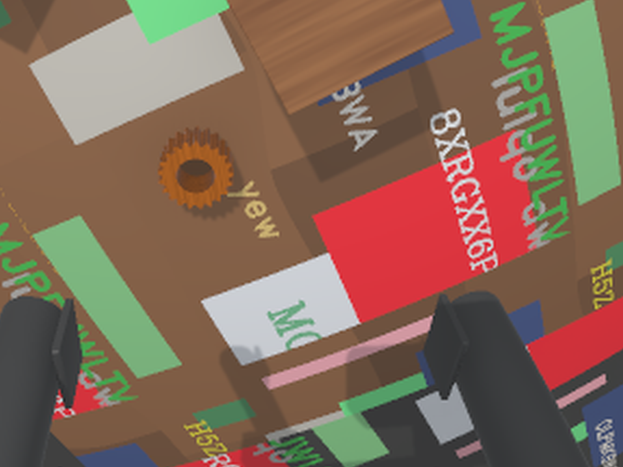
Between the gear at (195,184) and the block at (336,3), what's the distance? around 92mm
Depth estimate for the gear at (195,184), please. around 213mm
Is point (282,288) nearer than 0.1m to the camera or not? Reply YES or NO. NO
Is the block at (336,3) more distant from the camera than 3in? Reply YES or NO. YES
